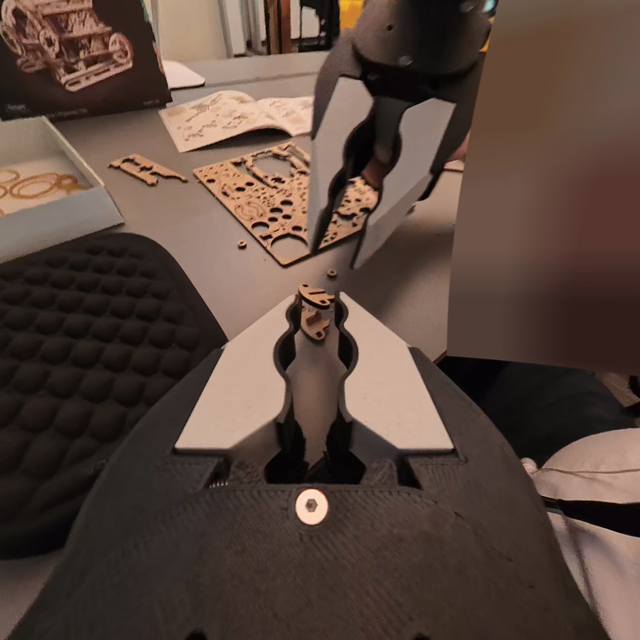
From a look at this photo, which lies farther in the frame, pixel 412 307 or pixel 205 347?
pixel 412 307

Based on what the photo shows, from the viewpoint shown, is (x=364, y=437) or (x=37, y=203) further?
(x=37, y=203)

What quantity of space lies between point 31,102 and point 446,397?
0.53 m

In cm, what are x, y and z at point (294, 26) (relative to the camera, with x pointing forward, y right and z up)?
(331.6, -31.1, 362.5)

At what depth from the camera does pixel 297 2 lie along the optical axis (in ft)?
10.63

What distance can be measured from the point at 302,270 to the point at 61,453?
6.72 inches

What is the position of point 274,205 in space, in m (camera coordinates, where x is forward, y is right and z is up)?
(0.263, -0.044, 0.112)

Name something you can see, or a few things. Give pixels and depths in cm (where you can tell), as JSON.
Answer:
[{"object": "punched wooden sheet", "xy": [263, 204], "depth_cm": 26.3}, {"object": "grey table", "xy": [207, 221], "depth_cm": 24.5}, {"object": "tiny ring", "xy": [331, 273]}]

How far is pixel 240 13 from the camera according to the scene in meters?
3.28

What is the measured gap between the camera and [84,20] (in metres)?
0.31

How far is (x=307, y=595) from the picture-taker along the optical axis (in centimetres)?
4.0

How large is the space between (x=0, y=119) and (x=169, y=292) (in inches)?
16.67

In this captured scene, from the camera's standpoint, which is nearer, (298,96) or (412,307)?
(412,307)

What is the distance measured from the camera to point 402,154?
14.8 centimetres

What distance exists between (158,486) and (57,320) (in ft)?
0.50

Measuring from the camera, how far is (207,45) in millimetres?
3251

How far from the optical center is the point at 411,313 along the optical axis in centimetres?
19.8

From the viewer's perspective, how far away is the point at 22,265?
0.17 m
